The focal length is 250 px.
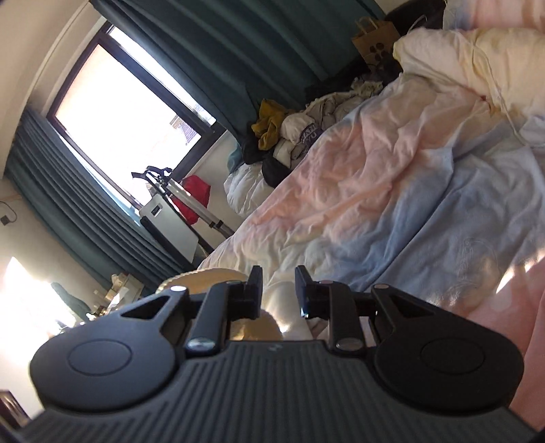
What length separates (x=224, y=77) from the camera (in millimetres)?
1360

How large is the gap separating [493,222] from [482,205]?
29 mm

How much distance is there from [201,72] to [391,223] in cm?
147.4

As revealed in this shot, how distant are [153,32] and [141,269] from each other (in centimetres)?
177.5

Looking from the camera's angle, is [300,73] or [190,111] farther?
[190,111]

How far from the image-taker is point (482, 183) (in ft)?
0.771

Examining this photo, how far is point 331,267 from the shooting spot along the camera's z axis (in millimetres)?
352

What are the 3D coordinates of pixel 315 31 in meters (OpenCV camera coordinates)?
(0.247, -1.176, 1.341)

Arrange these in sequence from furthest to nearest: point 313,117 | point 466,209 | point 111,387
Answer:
point 313,117, point 466,209, point 111,387

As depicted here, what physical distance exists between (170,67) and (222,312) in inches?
65.07

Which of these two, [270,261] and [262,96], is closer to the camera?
[270,261]

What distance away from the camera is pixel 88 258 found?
1.724m

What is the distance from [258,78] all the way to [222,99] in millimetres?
260

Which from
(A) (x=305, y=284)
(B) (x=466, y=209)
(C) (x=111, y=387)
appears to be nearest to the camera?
(C) (x=111, y=387)

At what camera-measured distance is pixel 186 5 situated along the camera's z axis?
1.168m

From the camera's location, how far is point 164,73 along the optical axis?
1522 millimetres

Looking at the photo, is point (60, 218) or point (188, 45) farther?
point (60, 218)

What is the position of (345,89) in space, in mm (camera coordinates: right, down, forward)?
(388, -696, 1283)

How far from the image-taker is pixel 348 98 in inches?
42.47

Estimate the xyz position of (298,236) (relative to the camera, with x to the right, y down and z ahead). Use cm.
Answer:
(3.9, 4.5, 47.2)

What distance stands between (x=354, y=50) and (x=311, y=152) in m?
1.281

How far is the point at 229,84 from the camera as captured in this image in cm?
138.1

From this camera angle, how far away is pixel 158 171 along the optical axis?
123.9cm
